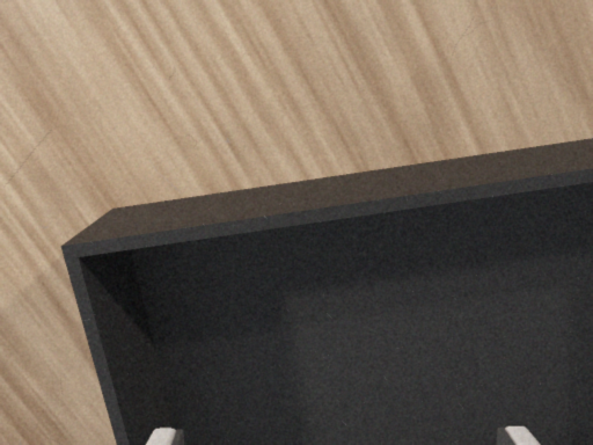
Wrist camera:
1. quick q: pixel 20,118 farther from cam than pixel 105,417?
no
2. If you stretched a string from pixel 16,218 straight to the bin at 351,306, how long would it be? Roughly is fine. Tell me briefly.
About 14cm, straight-line.
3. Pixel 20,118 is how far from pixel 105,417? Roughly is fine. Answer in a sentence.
My estimate is 14cm.
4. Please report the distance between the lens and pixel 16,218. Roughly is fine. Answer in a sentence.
That's 20cm.
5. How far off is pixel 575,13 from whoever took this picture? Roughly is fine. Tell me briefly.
Close to 19cm.
